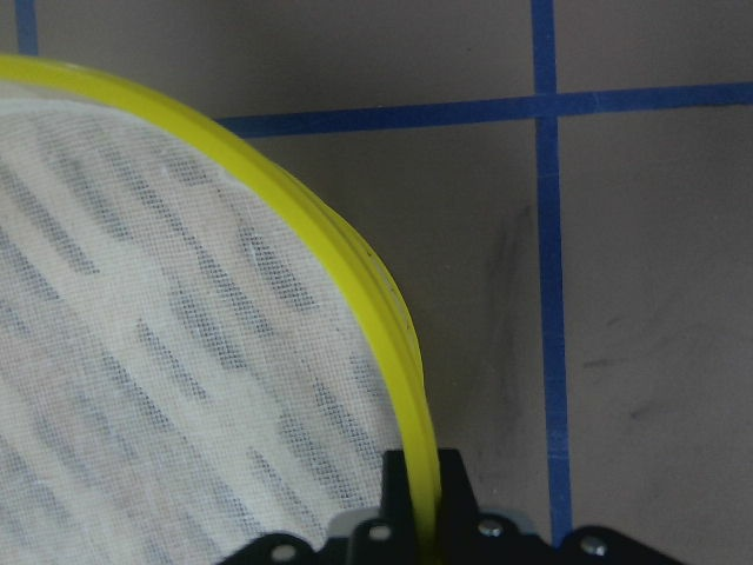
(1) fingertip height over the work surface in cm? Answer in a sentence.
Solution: To bring its tips level with the work surface, the hand must descend 9.6 centimetres.
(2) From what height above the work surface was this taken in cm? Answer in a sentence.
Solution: The lens's height over the work surface is 25.3 centimetres.
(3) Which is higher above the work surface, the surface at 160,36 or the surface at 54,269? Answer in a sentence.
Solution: The one that's higher is the surface at 54,269.
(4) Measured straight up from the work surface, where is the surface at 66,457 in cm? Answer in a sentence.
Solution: Measured up from the work surface, the surface at 66,457 is at 9.1 centimetres.
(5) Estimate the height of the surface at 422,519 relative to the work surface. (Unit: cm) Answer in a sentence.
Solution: Relative to the work surface, the height of the surface at 422,519 is 12.7 centimetres.
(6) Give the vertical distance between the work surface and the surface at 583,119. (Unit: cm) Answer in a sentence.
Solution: Relative to the work surface, the height of the surface at 583,119 is 0.0 centimetres.
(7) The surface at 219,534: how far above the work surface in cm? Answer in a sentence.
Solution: Relative to the work surface, the height of the surface at 219,534 is 9.4 centimetres.
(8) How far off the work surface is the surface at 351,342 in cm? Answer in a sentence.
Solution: Relative to the work surface, the height of the surface at 351,342 is 9.7 centimetres.
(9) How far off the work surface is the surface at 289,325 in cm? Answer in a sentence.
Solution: Measured up from the work surface, the surface at 289,325 is at 9.4 centimetres.
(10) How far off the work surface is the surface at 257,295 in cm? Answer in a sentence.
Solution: The surface at 257,295 is 9.4 centimetres above the work surface.
